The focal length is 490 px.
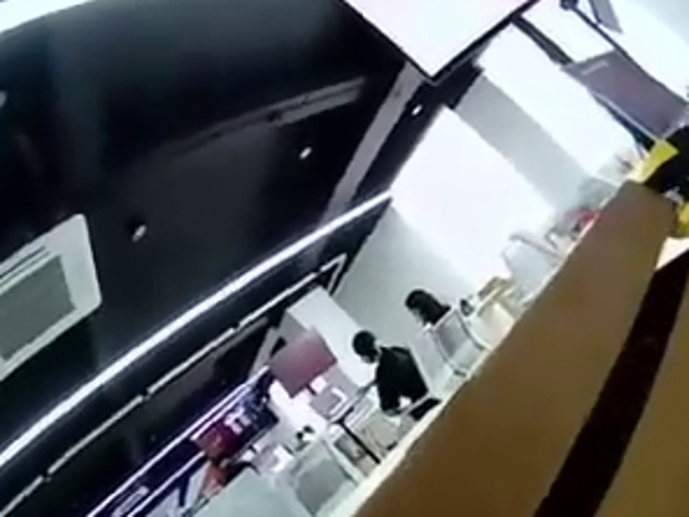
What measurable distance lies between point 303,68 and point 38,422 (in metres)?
3.375

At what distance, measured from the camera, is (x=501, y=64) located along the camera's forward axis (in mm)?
4601

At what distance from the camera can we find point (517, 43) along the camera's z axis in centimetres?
440.1

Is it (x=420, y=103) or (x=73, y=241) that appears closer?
(x=73, y=241)

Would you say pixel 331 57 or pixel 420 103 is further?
pixel 420 103

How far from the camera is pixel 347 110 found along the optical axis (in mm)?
4370

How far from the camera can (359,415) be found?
164.44 inches

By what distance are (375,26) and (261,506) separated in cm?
115.6

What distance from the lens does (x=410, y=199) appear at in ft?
19.168

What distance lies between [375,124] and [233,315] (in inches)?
100.50

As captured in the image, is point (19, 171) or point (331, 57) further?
point (331, 57)

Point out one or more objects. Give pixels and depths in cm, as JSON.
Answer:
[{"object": "shoe box lid", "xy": [513, 438], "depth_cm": 13.0}]

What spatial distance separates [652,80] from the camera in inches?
36.74

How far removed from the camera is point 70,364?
3.381m

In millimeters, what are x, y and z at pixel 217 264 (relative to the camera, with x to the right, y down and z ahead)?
(-1178, 27, 4472)

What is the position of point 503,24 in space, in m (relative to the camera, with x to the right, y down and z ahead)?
(0.311, -0.505, 0.909)

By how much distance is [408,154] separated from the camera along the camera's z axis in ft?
18.413

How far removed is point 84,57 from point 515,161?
4.177 m
